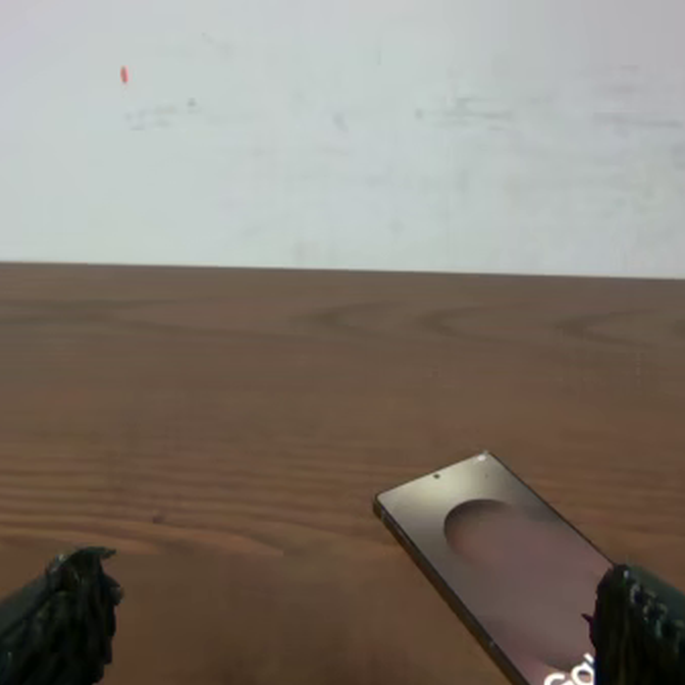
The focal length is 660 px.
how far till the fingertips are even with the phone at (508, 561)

0.167 metres.

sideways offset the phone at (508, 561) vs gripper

0.072 metres right.

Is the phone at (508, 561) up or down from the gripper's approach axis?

Down.

